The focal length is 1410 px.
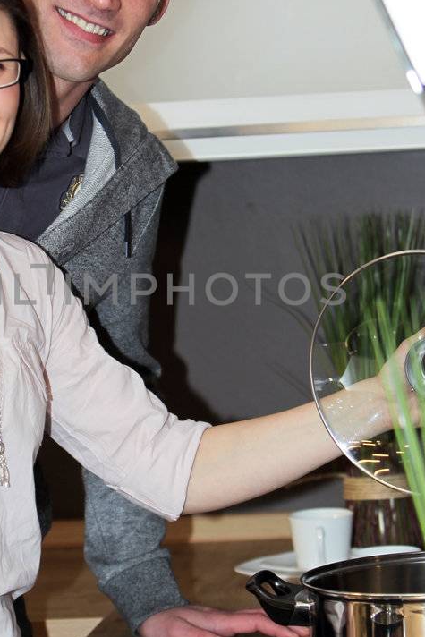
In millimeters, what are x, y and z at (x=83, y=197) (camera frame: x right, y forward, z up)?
(-164, 1797, 155)

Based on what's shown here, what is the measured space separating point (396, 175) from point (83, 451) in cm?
97

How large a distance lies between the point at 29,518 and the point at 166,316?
1.09 metres

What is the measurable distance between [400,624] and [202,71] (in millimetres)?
1082

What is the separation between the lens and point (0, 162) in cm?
159

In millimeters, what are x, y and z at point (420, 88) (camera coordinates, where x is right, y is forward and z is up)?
(150, 1026, 166)

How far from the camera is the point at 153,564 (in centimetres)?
173

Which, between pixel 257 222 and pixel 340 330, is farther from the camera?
pixel 257 222

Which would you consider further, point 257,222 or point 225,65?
point 257,222

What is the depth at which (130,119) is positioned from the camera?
1853mm

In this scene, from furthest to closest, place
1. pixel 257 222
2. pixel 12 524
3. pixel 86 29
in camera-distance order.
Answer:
pixel 257 222
pixel 86 29
pixel 12 524

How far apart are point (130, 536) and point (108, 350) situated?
300 mm

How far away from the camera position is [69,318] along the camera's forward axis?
155 centimetres

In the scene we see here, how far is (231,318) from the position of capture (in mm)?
2387

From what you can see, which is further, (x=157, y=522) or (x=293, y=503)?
(x=293, y=503)

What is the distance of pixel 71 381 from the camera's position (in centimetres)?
154

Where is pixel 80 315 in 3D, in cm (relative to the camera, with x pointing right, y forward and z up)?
(-15, 157, 0)

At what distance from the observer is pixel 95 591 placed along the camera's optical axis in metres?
2.04

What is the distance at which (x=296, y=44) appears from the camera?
1917 millimetres

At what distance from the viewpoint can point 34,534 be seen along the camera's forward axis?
133 cm

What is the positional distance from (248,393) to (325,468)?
0.18 meters

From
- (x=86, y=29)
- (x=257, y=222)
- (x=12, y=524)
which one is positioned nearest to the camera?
(x=12, y=524)

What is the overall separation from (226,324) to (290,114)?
0.55m
